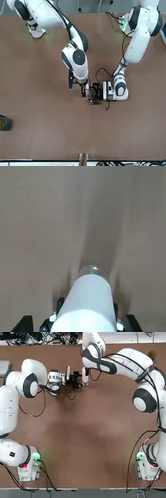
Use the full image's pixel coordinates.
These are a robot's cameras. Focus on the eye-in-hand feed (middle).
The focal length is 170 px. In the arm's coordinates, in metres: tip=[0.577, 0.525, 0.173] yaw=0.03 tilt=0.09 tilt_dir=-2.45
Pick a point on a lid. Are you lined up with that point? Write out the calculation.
Lid: at (84, 325)
Where the gripper would land: (80, 316)
Gap right in the image ~ 0.007 m
Gap up in the image ~ 0.005 m (as if seen from straight overhead; perspective puts the point's pixel below the landing spot)
Image right, in the arm's axes = (cos(yaw), sin(yaw)) = (cos(0.03), sin(0.03)) = (1.000, 0.030)
Image up, in the arm's axes = (-sin(yaw), cos(yaw)) = (-0.030, 1.000)
Move = gap right * image right + gap up * image up = 0.007 * (1.000, 0.030) + 0.005 * (-0.030, 1.000) = (0.007, 0.005) m
New position = tip + move = (0.577, 0.525) + (0.007, 0.005) = (0.584, 0.530) m
Length of the move = sqrt(0.007**2 + 0.005**2) = 0.009 m
Lined up (within 0.02 m)? 0.009 < 0.02, so yes
